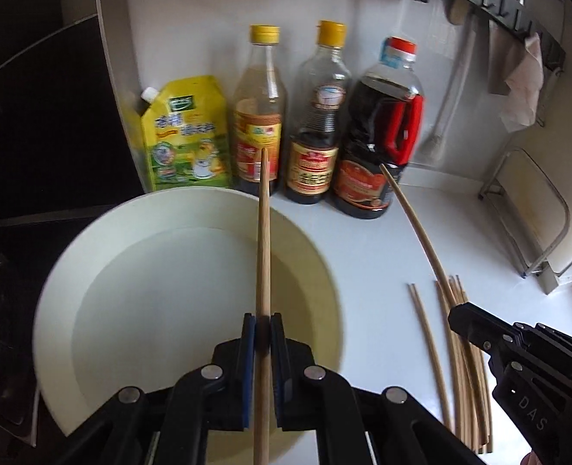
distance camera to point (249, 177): 36.4 cm.
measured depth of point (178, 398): 5.8 cm.
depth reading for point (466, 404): 21.3 cm.
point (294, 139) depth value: 33.3 cm.
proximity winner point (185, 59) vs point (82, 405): Point (82, 405).
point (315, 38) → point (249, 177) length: 22.2 cm.
